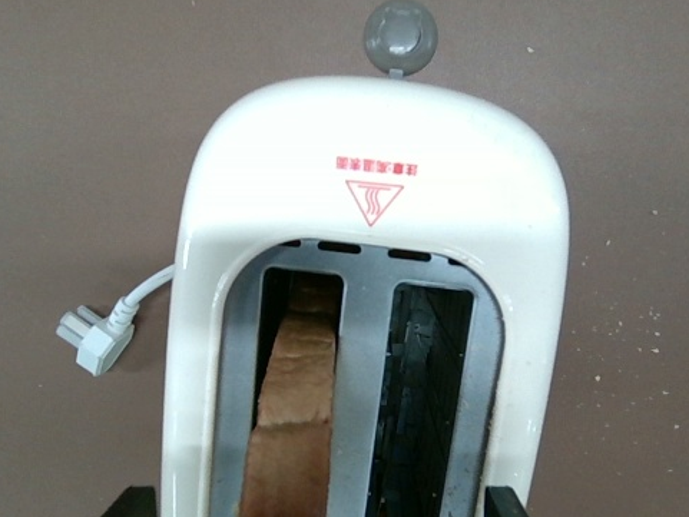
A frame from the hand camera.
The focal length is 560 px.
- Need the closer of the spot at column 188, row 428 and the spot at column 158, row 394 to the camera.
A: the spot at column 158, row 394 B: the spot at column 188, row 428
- B
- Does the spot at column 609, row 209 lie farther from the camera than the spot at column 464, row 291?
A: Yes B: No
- A
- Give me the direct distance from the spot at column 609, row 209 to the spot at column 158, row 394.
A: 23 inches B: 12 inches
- B
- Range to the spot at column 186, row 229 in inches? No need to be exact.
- 7 inches
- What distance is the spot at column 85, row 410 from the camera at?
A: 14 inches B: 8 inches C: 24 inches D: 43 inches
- A
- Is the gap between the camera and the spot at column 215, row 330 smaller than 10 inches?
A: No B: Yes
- B
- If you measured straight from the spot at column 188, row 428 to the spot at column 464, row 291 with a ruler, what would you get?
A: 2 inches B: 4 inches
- B
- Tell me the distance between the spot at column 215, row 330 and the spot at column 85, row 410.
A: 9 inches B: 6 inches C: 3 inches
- A
